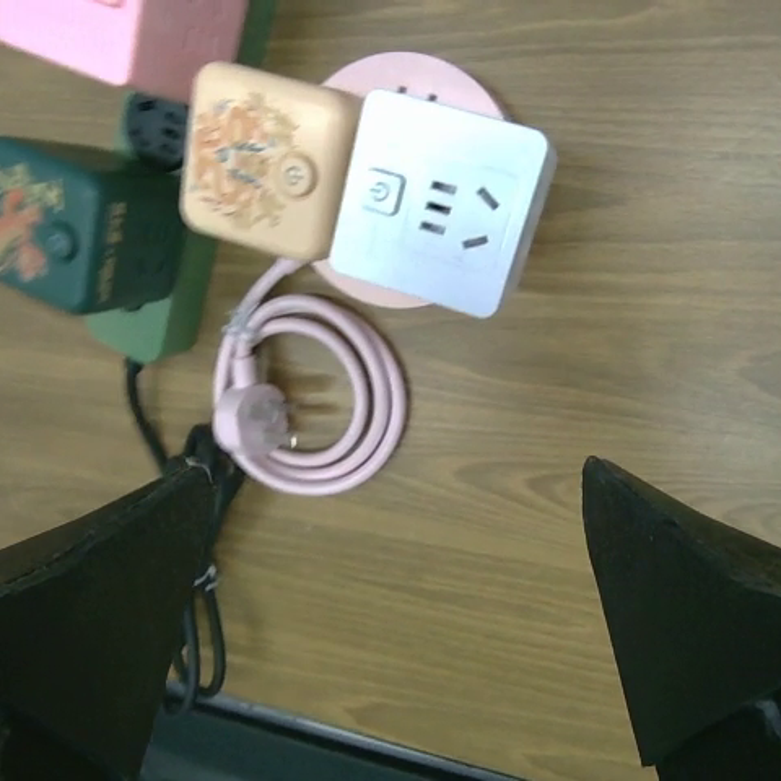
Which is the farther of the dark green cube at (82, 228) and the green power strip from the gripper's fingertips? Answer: The green power strip.
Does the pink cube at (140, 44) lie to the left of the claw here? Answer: Yes.
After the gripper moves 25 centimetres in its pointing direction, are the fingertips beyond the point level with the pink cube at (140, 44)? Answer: Yes.
